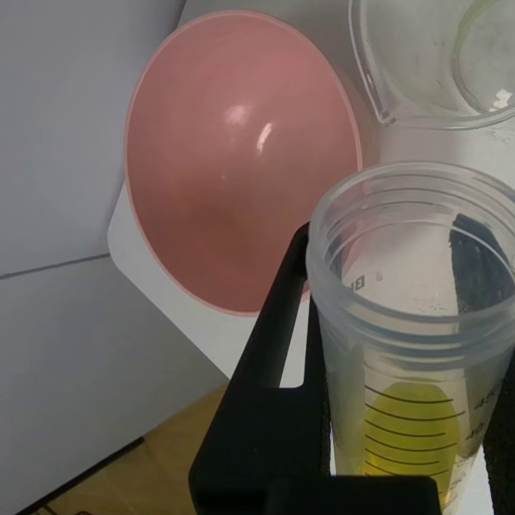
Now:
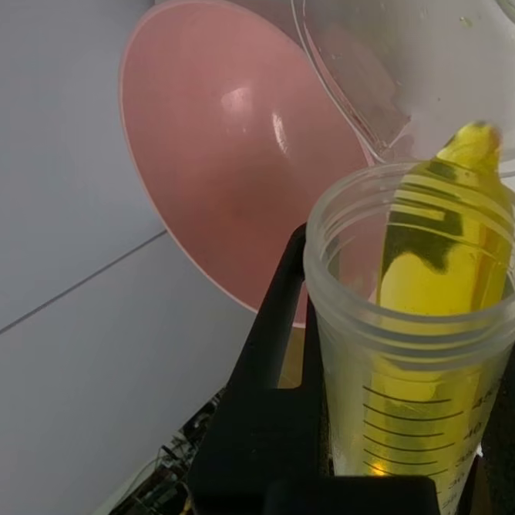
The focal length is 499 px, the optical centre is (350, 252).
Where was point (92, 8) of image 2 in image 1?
[128, 14]
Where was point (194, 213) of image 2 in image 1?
[170, 197]
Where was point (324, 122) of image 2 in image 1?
[306, 149]
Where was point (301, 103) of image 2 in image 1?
[289, 130]
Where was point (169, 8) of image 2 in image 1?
[229, 2]
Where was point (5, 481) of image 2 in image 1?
out of view
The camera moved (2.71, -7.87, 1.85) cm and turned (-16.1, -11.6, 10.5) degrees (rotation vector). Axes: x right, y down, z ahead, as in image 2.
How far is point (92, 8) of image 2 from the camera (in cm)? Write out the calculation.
In image 1: (128, 14)
Lens distortion: small
Corrected for the turn = (128, 14) rotated by (16.1, 11.6, -10.5) degrees = (157, -115)
Parallax in y = -115 - 8 = -123 px
Pixels from centre = -115 - 252 = -367 px
Depth = (focal length * move down - pixels from centre * move ahead) / parallax = (499 * (-7.87) - (-367) * 1.85) / (-123) = (-3927.13 - (-678.95)) / (-123) = -3248.18 / (-123) = 26.4 cm
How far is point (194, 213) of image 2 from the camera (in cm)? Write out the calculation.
In image 1: (170, 197)
Lens distortion: small
Corrected for the turn = (170, 197) rotated by (16.1, 11.6, -10.5) degrees = (250, 80)
Parallax in y = 80 - 213 = -133 px
Pixels from centre = 80 - 252 = -172 px
Depth = (focal length * move down - pixels from centre * move ahead) / parallax = (499 * (-7.87) - (-172) * 1.85) / (-133) = (-3927.13 - (-318.2)) / (-133) = -3608.93 / (-133) = 27.1 cm
